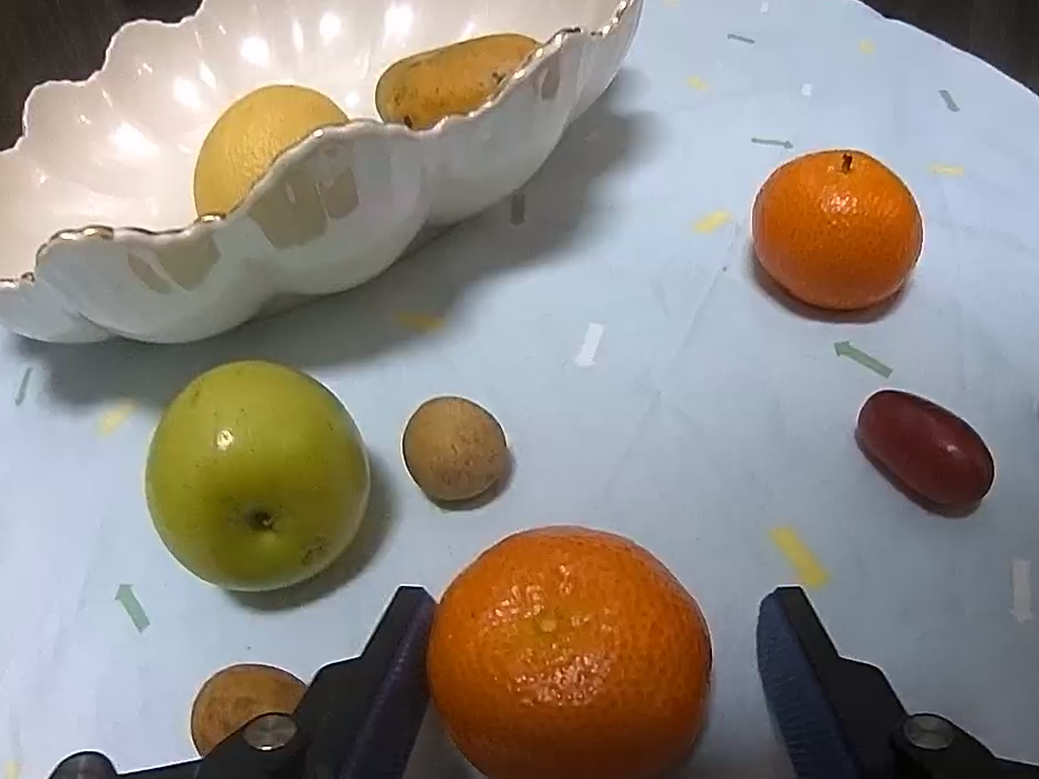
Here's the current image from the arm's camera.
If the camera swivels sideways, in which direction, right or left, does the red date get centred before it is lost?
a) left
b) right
b) right
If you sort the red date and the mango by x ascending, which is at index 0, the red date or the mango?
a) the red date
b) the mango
b) the mango
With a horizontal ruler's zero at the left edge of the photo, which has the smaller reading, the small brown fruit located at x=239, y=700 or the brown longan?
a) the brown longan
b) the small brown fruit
b) the small brown fruit
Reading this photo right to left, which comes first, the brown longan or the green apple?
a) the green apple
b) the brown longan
b) the brown longan
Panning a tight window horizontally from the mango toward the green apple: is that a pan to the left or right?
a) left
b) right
a) left
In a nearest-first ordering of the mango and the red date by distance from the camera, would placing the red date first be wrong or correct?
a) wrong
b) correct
b) correct
